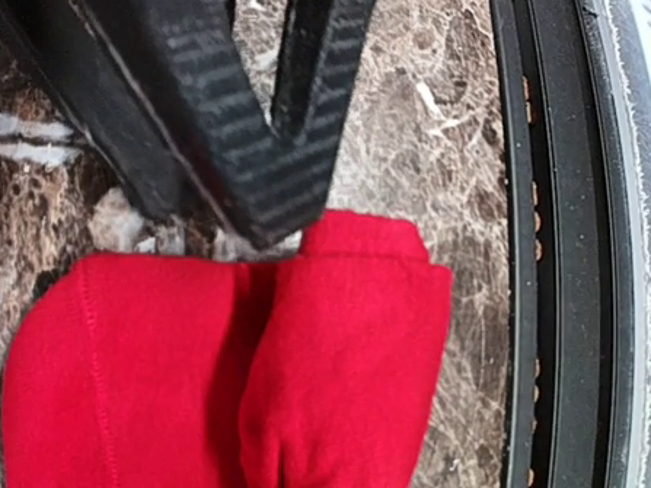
Q: What is the direct line distance between pixel 482,201 and the socks @ 211,412?
A: ~0.086 m
Q: Pixel 86,332 from pixel 70,302, distance?
A: ~0.006 m
Q: Any idea how far pixel 16,174 is from pixel 67,102?
A: ~0.025 m
Q: Determine whether the socks @ 211,412 or pixel 482,201 is closer to the camera.
A: the socks @ 211,412
Q: Pixel 67,102 vs pixel 468,251: is the first one farther from the camera? Yes or no?
A: no
